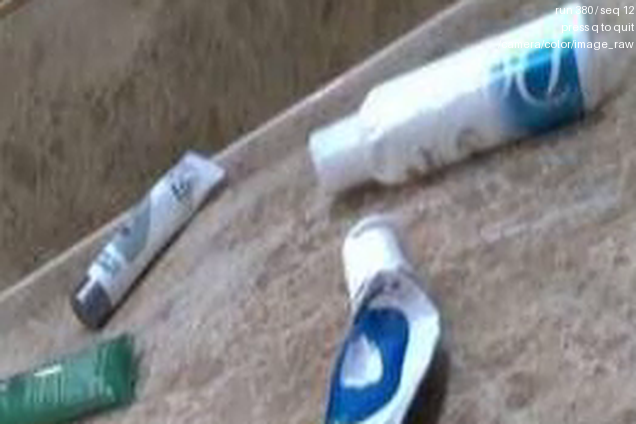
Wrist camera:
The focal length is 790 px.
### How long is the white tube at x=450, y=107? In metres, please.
0.137

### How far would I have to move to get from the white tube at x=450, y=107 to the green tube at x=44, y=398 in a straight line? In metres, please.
0.228

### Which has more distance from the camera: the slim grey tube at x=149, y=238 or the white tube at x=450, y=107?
slim grey tube

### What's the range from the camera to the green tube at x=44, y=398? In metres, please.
0.402

